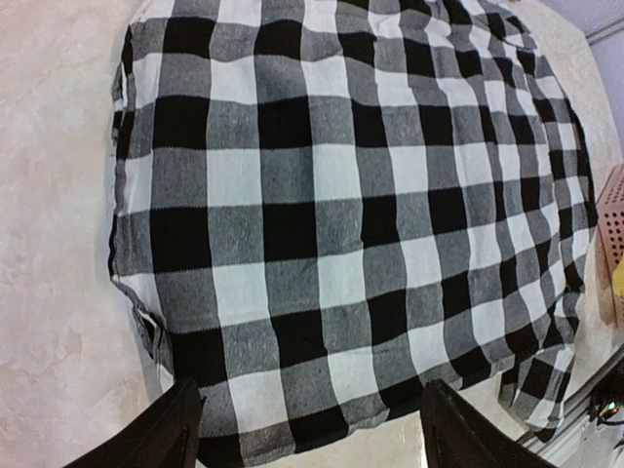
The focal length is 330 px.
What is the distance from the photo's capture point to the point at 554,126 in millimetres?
352

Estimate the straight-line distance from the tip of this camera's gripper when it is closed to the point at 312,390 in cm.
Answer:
15.0

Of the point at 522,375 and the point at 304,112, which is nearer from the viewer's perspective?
the point at 304,112

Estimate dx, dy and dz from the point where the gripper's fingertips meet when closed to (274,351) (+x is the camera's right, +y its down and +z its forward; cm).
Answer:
(-2.5, 3.2, 12.8)

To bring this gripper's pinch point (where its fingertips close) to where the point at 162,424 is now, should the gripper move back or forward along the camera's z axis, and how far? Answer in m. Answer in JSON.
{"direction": "back", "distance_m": 0.026}

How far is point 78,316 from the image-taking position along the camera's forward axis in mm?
190

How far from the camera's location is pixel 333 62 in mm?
250

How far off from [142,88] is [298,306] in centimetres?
19.5

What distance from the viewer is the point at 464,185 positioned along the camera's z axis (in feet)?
0.957

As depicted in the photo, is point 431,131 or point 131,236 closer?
point 131,236

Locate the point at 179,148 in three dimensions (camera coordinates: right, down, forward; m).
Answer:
(-0.086, -0.054, 0.206)

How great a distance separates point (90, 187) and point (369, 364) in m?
0.250

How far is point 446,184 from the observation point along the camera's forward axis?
286 mm

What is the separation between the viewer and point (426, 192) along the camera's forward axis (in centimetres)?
27.7

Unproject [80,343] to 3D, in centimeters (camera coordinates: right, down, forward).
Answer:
(-16.2, 8.1, 18.8)

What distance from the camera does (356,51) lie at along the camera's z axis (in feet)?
0.865

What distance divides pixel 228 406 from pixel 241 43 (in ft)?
0.907

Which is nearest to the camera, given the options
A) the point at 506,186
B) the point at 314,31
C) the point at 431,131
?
the point at 314,31

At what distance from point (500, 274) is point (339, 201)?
190 millimetres

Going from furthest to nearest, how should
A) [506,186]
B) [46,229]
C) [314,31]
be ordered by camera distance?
[506,186] > [314,31] > [46,229]

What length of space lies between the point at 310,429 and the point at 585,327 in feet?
1.501

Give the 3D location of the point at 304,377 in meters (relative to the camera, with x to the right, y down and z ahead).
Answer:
(-0.003, 0.109, 0.227)

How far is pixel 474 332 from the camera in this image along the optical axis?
0.287 metres

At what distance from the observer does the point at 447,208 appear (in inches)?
11.17

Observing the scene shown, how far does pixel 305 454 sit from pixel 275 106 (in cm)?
27.8

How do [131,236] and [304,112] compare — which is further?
[304,112]

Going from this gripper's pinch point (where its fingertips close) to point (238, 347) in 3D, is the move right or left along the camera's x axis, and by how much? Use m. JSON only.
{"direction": "left", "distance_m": 0.048}
